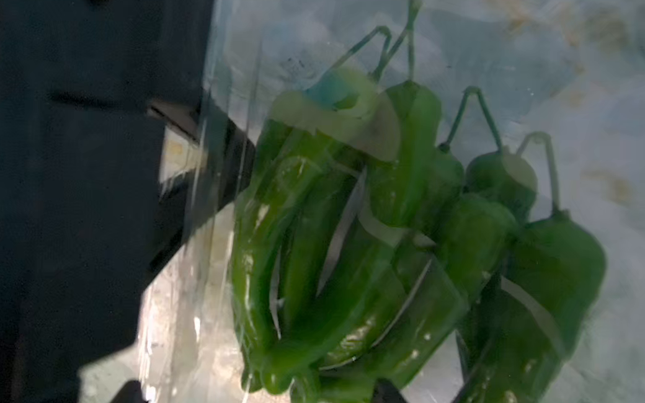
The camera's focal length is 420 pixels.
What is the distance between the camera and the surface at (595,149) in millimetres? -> 193
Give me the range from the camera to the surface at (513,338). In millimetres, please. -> 152
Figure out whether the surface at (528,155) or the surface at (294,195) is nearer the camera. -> surface at (294,195)
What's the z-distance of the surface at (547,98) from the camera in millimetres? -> 188
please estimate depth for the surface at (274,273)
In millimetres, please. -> 148
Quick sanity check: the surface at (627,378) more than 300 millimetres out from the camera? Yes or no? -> no
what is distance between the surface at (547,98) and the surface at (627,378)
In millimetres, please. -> 115
